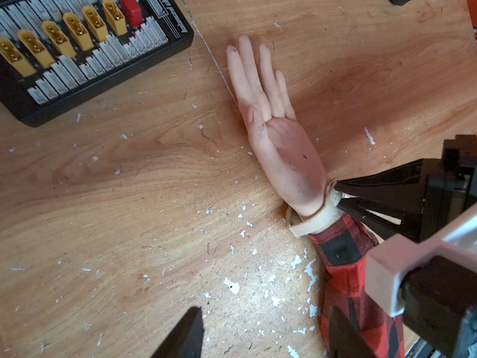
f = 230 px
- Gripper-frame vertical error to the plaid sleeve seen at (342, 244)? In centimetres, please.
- down: 7.2 cm
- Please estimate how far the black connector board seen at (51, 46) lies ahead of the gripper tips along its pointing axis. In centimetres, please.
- ~12.2 cm
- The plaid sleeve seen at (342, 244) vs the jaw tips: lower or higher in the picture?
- higher
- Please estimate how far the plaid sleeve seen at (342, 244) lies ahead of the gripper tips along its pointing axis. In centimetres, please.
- ~12.9 cm
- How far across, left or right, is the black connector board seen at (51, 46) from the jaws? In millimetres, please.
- left: 149 mm
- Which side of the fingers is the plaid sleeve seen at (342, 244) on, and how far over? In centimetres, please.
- right: 8.4 cm
